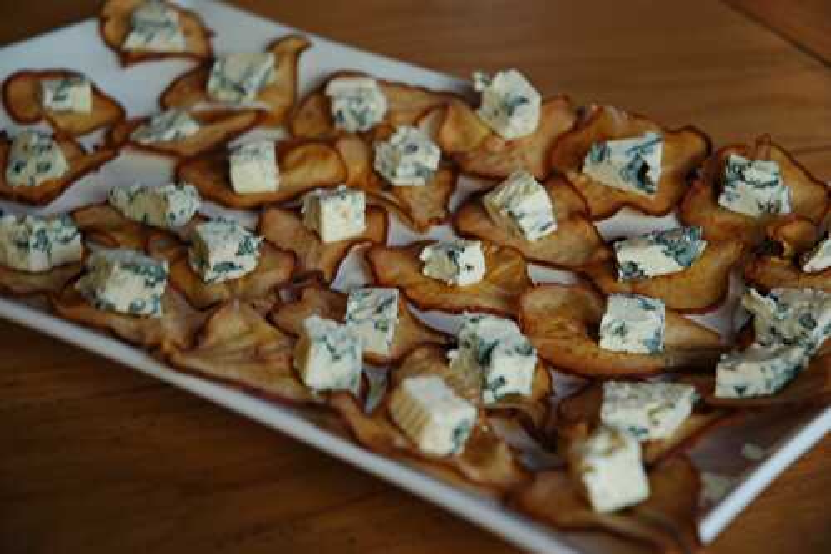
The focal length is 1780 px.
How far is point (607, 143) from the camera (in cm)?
50.4
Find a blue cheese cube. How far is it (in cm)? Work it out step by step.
Location: (658, 253)
Edges: (619, 263), (703, 240)
Apparent span = √((703 − 619)² + (263 − 240)²) = 87 px
True span ≈ 2.3 cm
Distance from the camera = focal length × true span / apparent span = 1780 × 2.3 / 87 = 47.1 cm
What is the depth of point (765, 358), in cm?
41.6
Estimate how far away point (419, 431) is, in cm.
39.5
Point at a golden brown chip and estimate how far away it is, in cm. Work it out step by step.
Location: (580, 331)
Edges: (519, 318), (717, 358)
Apparent span = √((717 − 519)² + (358 − 318)²) = 202 px
True span ≈ 5.0 cm
Distance from the camera = focal length × true span / apparent span = 1780 × 5.0 / 202 = 44.1 cm
